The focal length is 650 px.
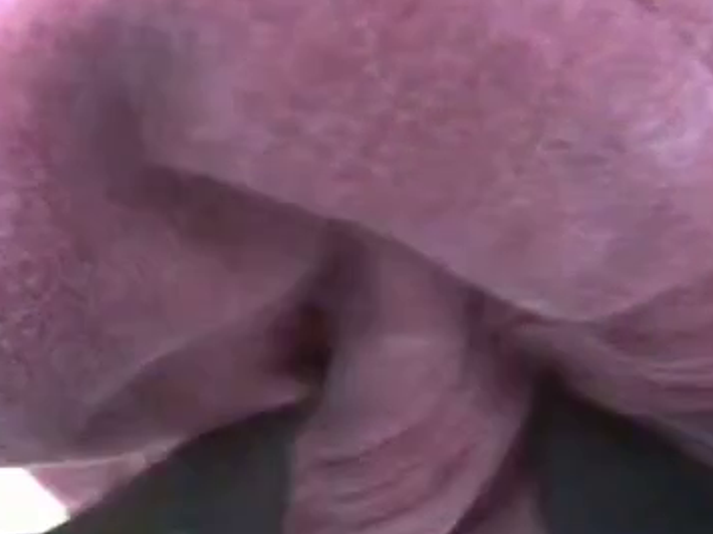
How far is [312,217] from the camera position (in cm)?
8.3

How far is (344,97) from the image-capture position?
0.238 feet

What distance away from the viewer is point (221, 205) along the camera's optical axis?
0.08 metres

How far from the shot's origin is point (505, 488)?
0.346 ft

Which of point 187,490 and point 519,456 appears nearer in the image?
point 187,490

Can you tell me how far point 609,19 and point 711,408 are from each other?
0.05m

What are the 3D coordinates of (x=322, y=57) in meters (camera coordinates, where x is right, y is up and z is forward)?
(-0.004, 0.022, 0.071)

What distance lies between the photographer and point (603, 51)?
0.226 ft

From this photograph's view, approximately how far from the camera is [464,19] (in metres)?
0.07

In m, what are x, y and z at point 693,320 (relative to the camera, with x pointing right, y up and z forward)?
(0.042, -0.007, 0.080)

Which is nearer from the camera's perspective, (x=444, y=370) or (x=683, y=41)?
(x=683, y=41)

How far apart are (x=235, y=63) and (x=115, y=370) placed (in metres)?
0.05

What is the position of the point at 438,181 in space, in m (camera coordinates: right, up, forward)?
(0.010, 0.010, 0.076)

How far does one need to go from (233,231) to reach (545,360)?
0.05 meters

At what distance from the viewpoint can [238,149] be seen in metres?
0.08

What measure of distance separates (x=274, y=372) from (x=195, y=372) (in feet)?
0.04

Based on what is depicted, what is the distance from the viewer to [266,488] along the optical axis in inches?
3.04

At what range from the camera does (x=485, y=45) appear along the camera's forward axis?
6.9cm

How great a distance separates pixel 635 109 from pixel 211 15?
0.05 metres
